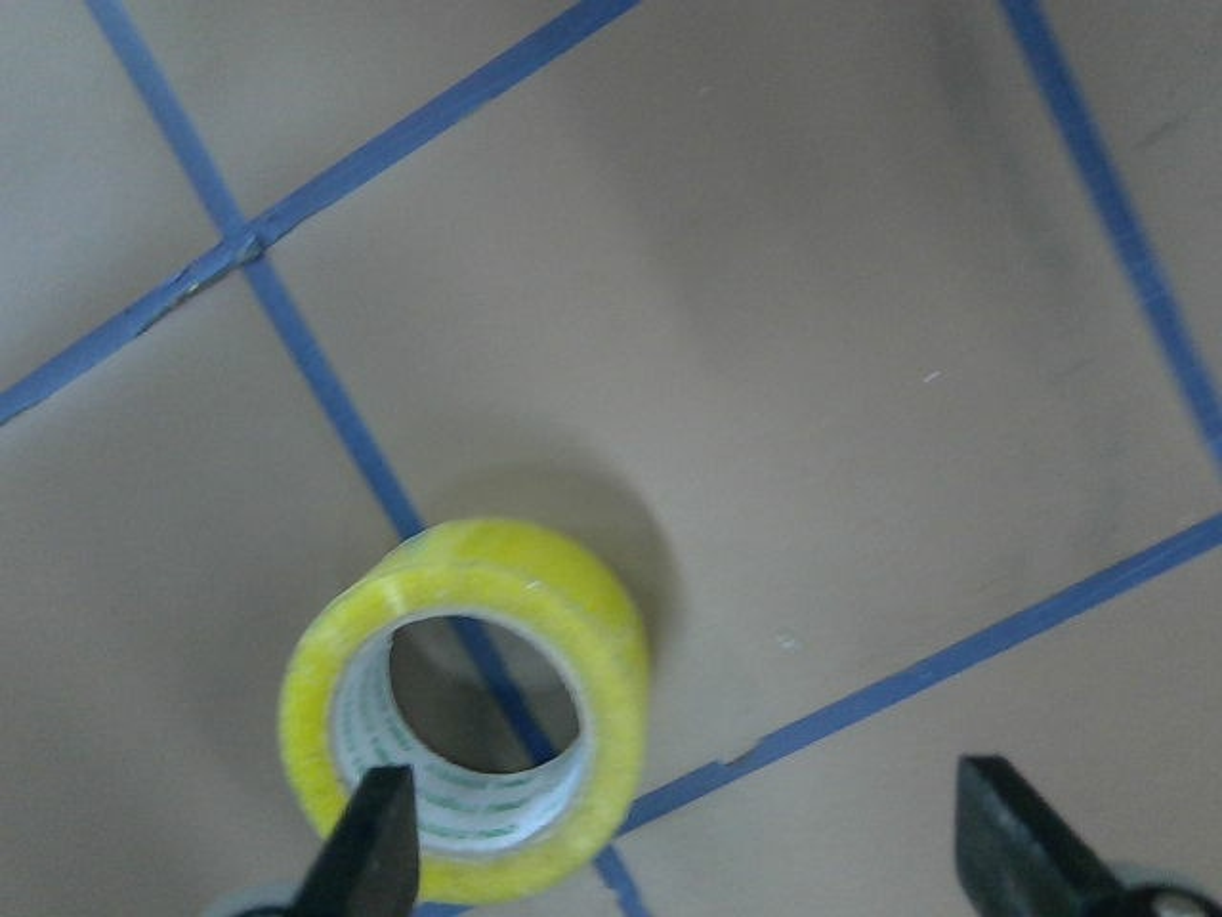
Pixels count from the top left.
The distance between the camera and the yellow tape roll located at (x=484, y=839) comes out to 28 centimeters.
